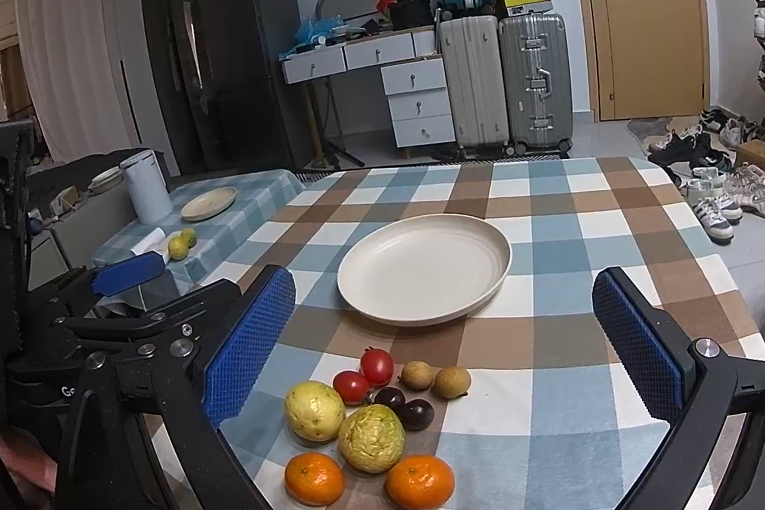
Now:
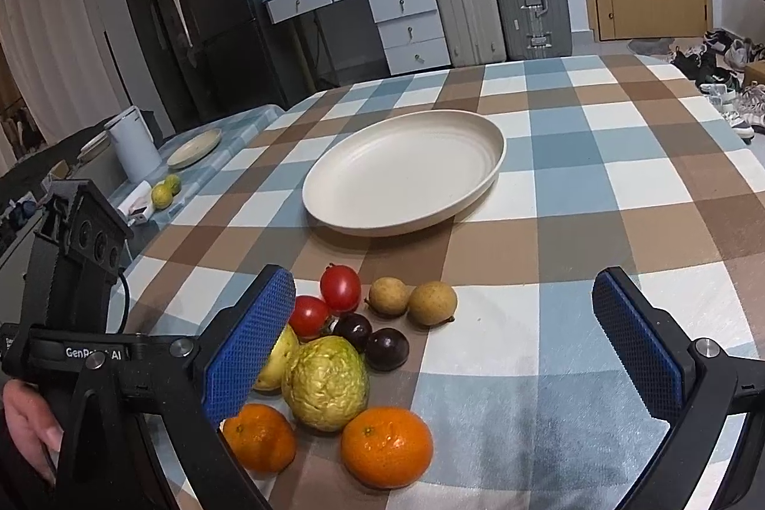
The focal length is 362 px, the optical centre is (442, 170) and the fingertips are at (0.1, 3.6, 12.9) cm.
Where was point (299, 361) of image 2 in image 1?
[356, 422]
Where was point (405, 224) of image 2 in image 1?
[429, 319]
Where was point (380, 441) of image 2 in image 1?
[420, 477]
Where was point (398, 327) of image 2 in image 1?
[425, 398]
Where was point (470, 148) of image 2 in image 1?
[481, 252]
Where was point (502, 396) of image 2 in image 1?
[502, 449]
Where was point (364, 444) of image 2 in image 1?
[408, 479]
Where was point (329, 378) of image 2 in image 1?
[381, 434]
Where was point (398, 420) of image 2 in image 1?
[432, 463]
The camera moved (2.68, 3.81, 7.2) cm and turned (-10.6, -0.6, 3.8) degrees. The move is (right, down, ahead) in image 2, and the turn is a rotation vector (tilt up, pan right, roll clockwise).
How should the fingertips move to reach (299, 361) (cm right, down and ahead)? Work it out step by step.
Same point in image 1: (356, 422)
Lens distortion: too large to triangulate
Depth ≈ 15.5 cm
Right of the camera ≈ -7.3 cm
Down from the camera ≈ 9.7 cm
From the fingertips = (right, down, depth) − fingertips = (-7.3, 9.7, 15.5) − (0.1, 3.6, 12.9) = (-7.4, 6.1, 2.6) cm
Between the fingers? no
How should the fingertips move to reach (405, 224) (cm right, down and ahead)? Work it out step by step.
Same point in image 1: (429, 319)
Lens distortion: small
Without the rotation = (429, 319) rotated by (10.6, 0.6, -3.8) degrees = (441, 246)
Parallax in x = 441 − 405 = 36 px
Pixels from centre = 441 − 442 = -1 px
Depth = (focal length × move right − pixels from centre × move ahead) ÷ parallax = (362 × 2.68 − (-1) × 7.2) ÷ 36 = (970.16 − (-7.2)) ÷ 36 = 977.36 ÷ 36 = 27.1 cm
Right of the camera = (x − centre x) × depth ÷ focal length = (405 − 442) × 27.1 ÷ 362 = -2.8 cm
Down from the camera = (y − centre y) × depth ÷ focal length = (224 − 170) × 27.1 ÷ 362 = 4.0 cm
From the fingertips = (right, down, depth) − fingertips = (-2.8, 4.0, 27.1) − (0.1, 3.6, 12.9) = (-2.9, 0.4, 14.2) cm
Between the fingers? no
